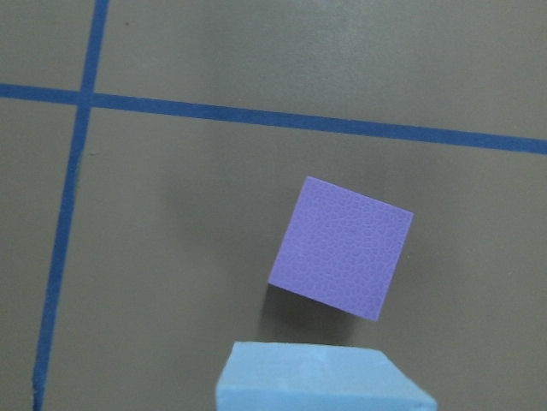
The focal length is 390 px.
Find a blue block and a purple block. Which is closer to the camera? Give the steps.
Blue block: at (320, 380), depth ≈ 11.5 cm
Purple block: at (342, 248), depth ≈ 21.2 cm
Comparison: 11.5 < 21.2
Closer to the camera: blue block
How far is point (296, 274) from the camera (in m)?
0.212
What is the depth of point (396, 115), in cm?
27.9
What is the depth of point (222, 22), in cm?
28.6
